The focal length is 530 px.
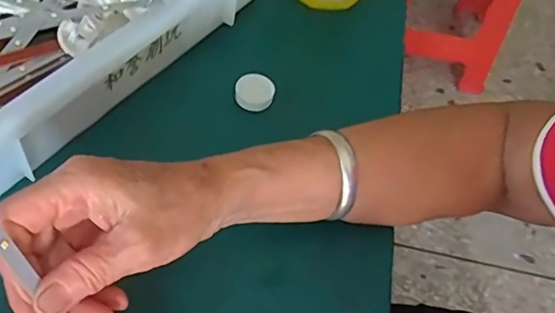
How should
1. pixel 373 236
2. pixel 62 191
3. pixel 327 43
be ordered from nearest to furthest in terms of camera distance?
pixel 62 191 → pixel 373 236 → pixel 327 43

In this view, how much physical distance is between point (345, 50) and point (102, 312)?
37.2cm

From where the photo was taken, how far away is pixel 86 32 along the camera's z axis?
35.0cm

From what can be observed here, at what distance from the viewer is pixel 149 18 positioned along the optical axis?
363 mm

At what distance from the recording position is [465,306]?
118.4 centimetres

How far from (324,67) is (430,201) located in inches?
8.87

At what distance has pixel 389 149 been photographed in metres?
0.365

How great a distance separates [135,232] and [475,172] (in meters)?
0.235

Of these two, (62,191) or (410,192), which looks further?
(410,192)

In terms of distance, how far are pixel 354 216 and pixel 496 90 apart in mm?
1331

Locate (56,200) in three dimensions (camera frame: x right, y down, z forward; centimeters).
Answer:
(-10.6, 2.1, 24.2)

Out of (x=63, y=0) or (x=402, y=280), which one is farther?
(x=402, y=280)

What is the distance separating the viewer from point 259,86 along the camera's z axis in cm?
42.2

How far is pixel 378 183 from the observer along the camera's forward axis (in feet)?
1.174

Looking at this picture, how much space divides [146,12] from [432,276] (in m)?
1.009

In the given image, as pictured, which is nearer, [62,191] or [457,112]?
[62,191]

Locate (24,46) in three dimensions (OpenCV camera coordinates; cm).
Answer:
(-17.0, -7.4, 34.1)

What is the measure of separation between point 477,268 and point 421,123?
95.9cm

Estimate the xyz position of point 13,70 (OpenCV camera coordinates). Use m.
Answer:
(-0.168, -0.054, 0.324)

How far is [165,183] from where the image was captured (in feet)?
0.862

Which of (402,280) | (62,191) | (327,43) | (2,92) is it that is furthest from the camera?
(402,280)

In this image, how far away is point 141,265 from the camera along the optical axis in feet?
0.818

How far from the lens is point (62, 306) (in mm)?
241
